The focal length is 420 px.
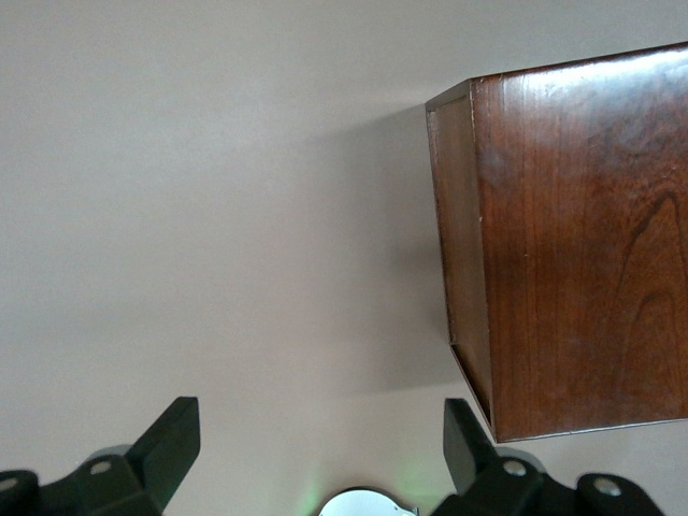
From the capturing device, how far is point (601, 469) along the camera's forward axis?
0.676 meters

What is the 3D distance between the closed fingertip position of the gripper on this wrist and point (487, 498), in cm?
8.5

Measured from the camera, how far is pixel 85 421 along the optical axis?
2.186ft

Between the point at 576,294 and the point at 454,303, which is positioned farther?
the point at 454,303

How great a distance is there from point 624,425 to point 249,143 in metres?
0.531

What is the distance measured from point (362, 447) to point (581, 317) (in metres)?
0.428

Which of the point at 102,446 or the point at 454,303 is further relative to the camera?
the point at 102,446

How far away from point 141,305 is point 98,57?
1.102 ft

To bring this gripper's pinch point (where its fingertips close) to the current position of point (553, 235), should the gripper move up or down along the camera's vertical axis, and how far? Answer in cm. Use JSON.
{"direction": "up", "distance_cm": 8.5}

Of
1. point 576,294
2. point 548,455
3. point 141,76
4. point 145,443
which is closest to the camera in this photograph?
point 145,443

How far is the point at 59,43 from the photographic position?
519mm

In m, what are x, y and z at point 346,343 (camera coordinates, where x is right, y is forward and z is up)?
(-0.001, 0.623, -0.121)

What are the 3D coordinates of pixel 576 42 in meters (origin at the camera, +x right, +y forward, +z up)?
(0.283, 0.510, 0.272)

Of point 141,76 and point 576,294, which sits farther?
point 141,76

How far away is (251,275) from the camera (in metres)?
0.597

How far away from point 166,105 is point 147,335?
33.3 centimetres

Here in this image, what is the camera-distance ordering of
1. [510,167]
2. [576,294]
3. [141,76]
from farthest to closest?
1. [141,76]
2. [576,294]
3. [510,167]

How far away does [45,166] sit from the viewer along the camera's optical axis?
22.07 inches

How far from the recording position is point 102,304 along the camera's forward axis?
2.011 ft

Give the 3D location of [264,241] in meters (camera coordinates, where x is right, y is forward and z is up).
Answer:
(-0.115, 0.583, 0.030)

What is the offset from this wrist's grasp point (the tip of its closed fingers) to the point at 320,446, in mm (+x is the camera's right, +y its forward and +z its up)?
(-33, 508, -236)

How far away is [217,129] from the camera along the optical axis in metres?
0.544

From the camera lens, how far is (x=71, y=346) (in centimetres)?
63.1

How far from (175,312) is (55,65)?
35.7 centimetres

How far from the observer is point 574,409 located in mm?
404

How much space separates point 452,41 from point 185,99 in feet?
1.132

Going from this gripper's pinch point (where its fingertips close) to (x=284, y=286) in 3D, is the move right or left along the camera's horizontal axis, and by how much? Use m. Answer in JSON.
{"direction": "left", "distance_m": 0.080}
